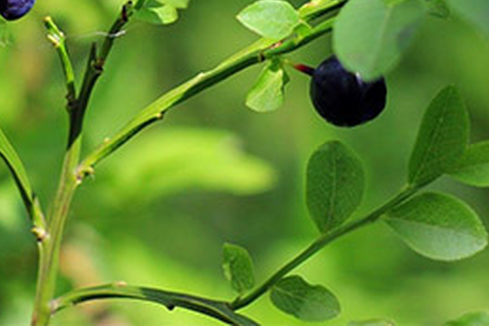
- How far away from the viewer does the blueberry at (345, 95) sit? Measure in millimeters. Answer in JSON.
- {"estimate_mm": 191}
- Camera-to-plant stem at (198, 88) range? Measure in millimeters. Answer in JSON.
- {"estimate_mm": 192}
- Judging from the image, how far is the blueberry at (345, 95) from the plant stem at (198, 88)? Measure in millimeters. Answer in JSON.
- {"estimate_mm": 16}
